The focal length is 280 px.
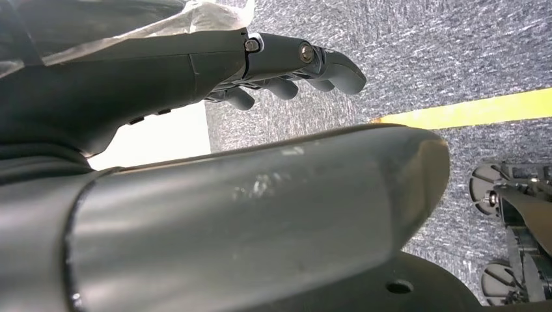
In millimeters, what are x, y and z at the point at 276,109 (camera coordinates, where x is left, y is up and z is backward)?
(-2, 174, -1105)

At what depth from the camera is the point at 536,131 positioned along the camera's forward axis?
471mm

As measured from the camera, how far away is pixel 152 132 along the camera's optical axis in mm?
1313

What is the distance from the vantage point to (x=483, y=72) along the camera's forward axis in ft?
1.709

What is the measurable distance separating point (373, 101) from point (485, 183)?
1.023 ft

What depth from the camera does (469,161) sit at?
555mm

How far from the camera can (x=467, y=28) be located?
0.537 metres

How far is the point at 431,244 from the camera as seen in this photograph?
0.643 m

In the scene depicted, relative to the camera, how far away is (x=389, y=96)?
690 mm

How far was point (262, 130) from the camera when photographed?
3.942 feet

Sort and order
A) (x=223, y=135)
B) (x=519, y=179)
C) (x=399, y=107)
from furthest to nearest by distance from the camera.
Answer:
1. (x=223, y=135)
2. (x=399, y=107)
3. (x=519, y=179)

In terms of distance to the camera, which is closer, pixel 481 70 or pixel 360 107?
pixel 481 70

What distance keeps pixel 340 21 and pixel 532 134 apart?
1.785 feet

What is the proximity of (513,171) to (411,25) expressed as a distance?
14.45 inches

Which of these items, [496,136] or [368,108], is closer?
[496,136]

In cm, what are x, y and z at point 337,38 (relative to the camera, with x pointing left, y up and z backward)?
(-17.9, 33.8, -82.1)

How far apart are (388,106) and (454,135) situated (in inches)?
6.48

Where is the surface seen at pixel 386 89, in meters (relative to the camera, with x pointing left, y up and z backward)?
(-0.274, 0.160, -0.694)

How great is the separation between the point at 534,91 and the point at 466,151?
0.146 m

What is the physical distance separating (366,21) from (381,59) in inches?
4.71

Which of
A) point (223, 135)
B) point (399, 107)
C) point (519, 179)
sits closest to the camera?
point (519, 179)

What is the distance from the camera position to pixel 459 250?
596 millimetres

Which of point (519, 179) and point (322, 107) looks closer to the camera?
point (519, 179)
